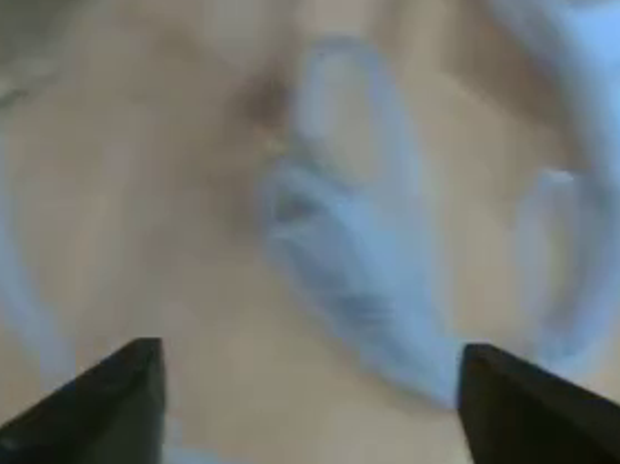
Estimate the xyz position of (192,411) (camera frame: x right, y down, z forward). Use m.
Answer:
(-0.028, 0.043, 0.169)

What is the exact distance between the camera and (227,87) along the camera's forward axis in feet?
0.619

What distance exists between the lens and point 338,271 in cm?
19.7

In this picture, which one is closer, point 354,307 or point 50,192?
point 50,192

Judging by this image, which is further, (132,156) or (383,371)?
(383,371)

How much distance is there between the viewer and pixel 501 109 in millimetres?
239

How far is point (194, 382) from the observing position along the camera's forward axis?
0.170 metres

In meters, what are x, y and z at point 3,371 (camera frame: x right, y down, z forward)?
(-0.066, 0.030, 0.148)

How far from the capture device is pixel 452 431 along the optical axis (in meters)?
0.207

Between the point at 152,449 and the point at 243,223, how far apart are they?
96mm

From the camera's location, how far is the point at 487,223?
228 millimetres

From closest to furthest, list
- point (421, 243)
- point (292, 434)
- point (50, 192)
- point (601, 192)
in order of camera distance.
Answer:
point (50, 192) < point (292, 434) < point (421, 243) < point (601, 192)

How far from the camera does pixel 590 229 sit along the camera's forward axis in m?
0.251

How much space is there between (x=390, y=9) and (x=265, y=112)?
2.27 inches

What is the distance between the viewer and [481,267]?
223mm

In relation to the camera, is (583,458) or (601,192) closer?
(583,458)

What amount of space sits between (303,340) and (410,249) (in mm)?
44

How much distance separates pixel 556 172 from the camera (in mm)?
248

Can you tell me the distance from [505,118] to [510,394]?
164 mm

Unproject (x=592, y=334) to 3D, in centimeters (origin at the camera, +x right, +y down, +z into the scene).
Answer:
(8.9, 3.3, 24.2)

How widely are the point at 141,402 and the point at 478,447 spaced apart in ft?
0.150

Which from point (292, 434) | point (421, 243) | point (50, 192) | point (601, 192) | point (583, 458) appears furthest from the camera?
point (601, 192)

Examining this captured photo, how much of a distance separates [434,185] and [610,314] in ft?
0.260
